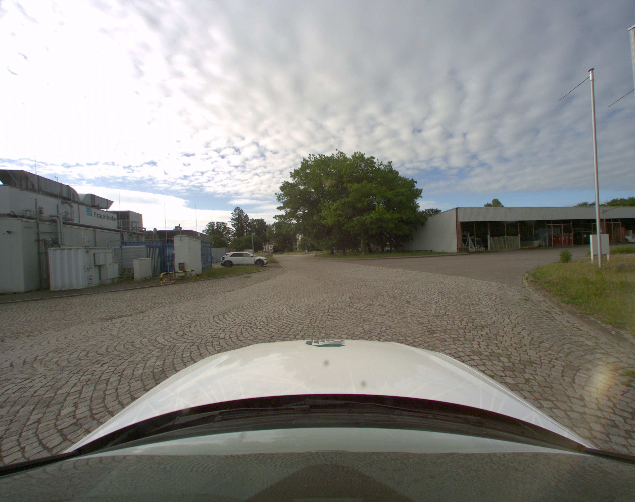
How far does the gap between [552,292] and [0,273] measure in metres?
21.4

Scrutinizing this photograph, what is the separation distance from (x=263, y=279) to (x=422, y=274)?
8.97 metres

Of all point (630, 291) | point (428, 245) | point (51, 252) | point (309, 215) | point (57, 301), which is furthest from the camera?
point (309, 215)

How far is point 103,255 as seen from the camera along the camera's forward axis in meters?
12.9

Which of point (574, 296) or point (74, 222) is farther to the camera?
point (74, 222)

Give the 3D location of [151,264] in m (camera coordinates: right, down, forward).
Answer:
(-10.89, 0.94, 15.14)

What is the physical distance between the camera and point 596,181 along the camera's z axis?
384 inches

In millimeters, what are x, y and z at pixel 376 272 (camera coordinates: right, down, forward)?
(3113, 1272, 13528)

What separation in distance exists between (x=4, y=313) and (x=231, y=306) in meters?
7.80

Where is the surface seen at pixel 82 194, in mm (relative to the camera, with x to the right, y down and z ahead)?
(-16534, -3720, 16411)

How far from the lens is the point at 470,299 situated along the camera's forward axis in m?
6.22

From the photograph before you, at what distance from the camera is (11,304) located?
919 cm

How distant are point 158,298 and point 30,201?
973cm

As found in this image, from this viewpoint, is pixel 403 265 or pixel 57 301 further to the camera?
pixel 403 265

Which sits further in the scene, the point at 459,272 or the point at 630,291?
the point at 459,272

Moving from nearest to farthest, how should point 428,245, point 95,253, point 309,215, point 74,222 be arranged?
point 95,253 → point 74,222 → point 428,245 → point 309,215

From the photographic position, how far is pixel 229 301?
736 cm

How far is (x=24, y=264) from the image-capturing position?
36.8 ft

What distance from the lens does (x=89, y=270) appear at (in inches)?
477

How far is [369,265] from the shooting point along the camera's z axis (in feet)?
60.7

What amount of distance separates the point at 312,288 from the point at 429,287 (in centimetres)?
407

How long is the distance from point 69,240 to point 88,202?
13.0 feet

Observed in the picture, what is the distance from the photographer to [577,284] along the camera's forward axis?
619 cm
